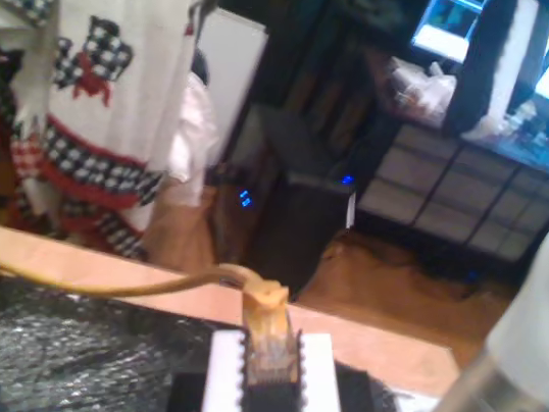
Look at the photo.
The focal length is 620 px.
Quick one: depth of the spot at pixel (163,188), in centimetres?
About 145.3 cm from the camera.

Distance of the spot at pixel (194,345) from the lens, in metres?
Close to 0.530 m.

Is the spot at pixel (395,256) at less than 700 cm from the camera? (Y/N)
Y

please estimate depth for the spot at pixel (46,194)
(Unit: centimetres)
Looks like 115.1 cm.

